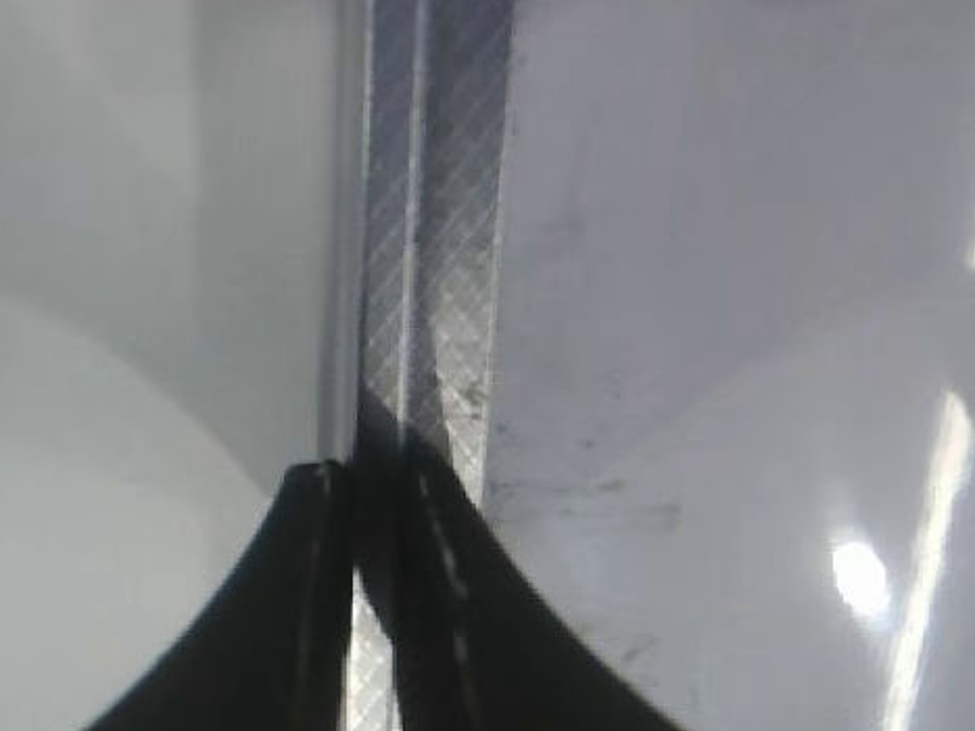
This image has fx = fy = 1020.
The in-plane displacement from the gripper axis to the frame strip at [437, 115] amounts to 1 centimetre right and 5 centimetres up.
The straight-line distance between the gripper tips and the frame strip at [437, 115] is 5 centimetres.
